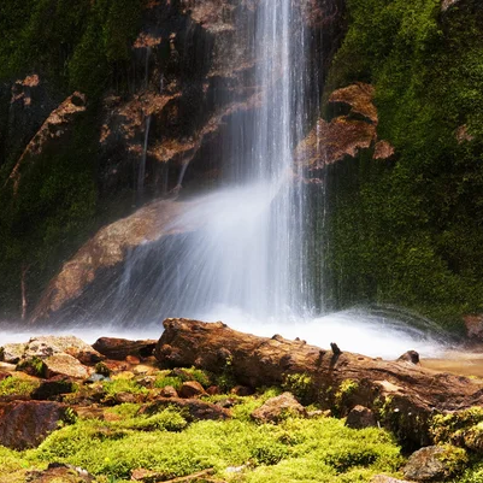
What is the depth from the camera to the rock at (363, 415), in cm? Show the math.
Edge pixels: (345, 419), (376, 419)
Actual size across the view ≈ 29.0 cm
Size in the image = 376 - 345 = 31 px
Focal length ≈ 740 px
Depth = focal length · actual size / size in the image = 740 · 29.0 / 31 = 692.3 cm
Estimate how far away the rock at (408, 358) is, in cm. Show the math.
Edge pixels: (398, 357), (419, 362)
Actual size across the view ≈ 27.0 cm
Size in the image = √((419 - 398)² + (362 - 357)²) = 22 px
Depth = focal length · actual size / size in the image = 740 · 27.0 / 22 = 908.2 cm
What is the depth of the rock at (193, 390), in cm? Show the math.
Edge pixels: (178, 393), (205, 390)
Actual size across the view ≈ 32.4 cm
Size in the image = √((205 - 178)² + (393 - 390)²) = 27 px
Depth = focal length · actual size / size in the image = 740 · 32.4 / 27 = 888.0 cm
